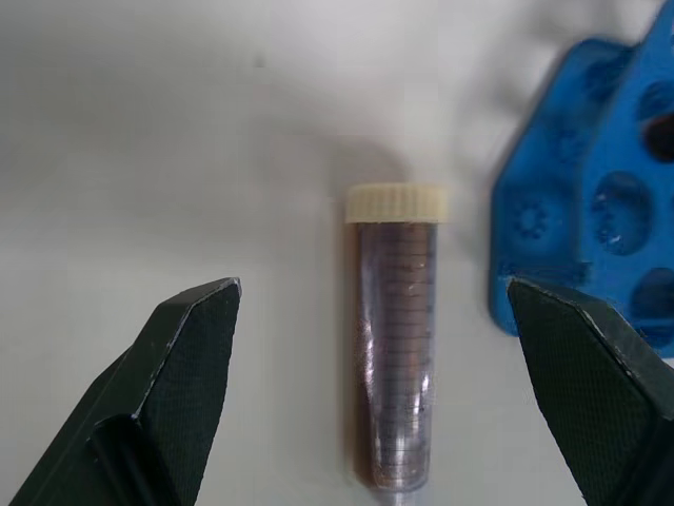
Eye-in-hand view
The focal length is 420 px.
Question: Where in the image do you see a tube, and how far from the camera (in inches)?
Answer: (398,349), 5.8 inches

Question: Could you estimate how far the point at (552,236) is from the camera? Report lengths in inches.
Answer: approx. 6.4 inches

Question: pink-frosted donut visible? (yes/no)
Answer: no

